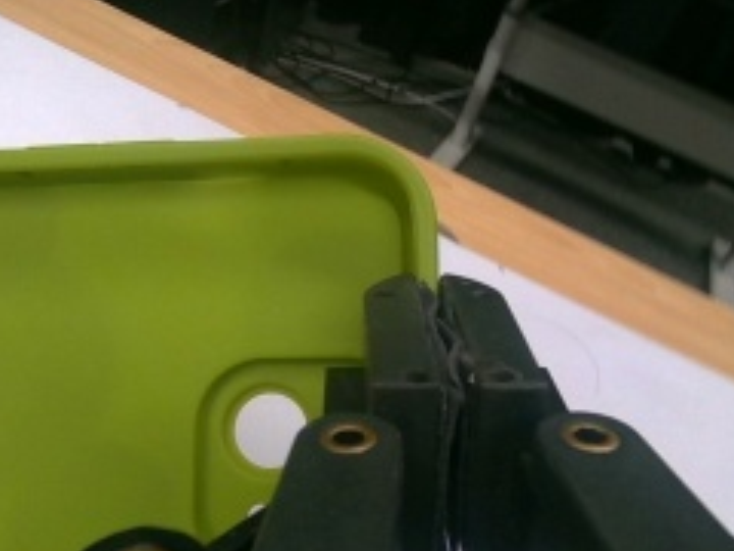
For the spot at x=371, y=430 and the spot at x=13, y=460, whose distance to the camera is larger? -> The spot at x=13, y=460.
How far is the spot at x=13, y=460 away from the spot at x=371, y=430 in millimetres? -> 62 mm.
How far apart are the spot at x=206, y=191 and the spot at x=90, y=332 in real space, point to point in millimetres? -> 28 mm.
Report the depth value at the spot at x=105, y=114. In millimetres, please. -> 349 mm.
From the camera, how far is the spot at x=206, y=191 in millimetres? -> 103 mm.
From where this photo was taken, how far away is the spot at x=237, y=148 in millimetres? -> 98 mm.
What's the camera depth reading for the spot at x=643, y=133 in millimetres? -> 1621 mm.
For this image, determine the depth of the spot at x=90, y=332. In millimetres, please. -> 99 mm.
